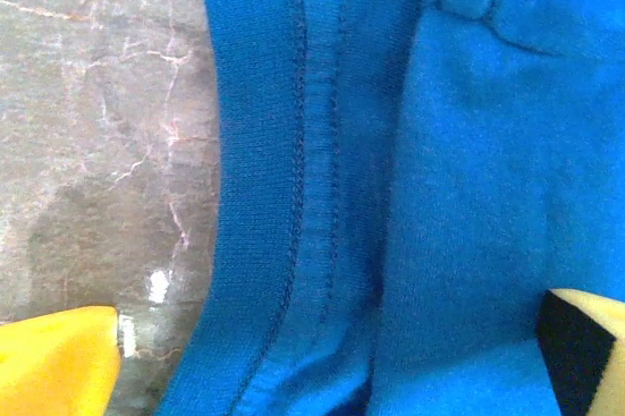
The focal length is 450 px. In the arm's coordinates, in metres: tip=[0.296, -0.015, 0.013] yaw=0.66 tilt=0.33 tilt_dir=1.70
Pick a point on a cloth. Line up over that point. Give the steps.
Cloth: pixel (454, 56)
Where the gripper would land: (329, 313)
Error right in the picture ≈ 0.024 m
Error up in the picture ≈ 0.052 m
Picture right, in the arm's axes = (cos(yaw), sin(yaw)) = (cos(0.66), sin(0.66)) = (0.790, 0.613)
Picture up, in the arm's axes = (-sin(yaw), cos(yaw)) = (-0.613, 0.790)
Move = error right · picture right + error up · picture up = 0.024 · (0.790, 0.613) + 0.052 · (-0.613, 0.790) = (-0.013, 0.056) m
New position = tip + move = (0.296, -0.015) + (-0.013, 0.056) = (0.283, 0.041) m
Distance to move = √((-0.013)² + 0.056²) = 0.057 m
Lined up before moving (within 0.02 m)? 0.057 ≥ 0.02, so no
